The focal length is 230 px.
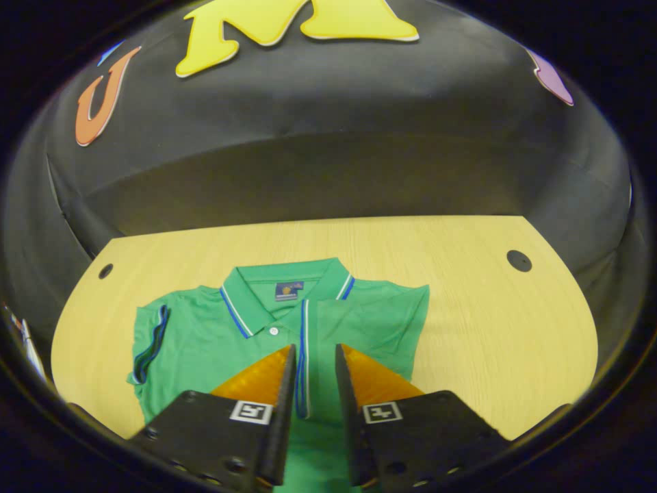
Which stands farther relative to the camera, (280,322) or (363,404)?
(280,322)

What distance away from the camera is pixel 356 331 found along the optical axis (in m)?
0.21

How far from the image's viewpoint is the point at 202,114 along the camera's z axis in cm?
21.7

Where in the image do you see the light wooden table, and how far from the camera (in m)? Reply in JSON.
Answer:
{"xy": [494, 329], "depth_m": 0.192}

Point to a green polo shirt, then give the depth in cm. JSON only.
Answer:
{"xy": [207, 335], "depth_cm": 20.7}

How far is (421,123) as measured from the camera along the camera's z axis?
0.23 metres

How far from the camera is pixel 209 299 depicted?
0.26 meters

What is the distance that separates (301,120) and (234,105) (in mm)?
97

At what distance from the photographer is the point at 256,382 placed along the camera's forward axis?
84 millimetres

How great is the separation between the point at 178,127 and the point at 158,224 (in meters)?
0.28

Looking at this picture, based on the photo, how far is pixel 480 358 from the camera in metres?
0.17

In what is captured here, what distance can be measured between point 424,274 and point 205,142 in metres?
0.38

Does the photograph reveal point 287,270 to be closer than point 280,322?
No

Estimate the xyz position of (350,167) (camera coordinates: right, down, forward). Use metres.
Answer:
(0.033, -0.129, 0.296)

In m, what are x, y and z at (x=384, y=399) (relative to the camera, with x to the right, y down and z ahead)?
(0.026, 0.076, 0.072)

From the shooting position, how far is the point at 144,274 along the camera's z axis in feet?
0.98

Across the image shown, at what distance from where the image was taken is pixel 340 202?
35.6cm

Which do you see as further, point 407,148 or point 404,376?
point 407,148

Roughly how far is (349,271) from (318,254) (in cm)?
5.9
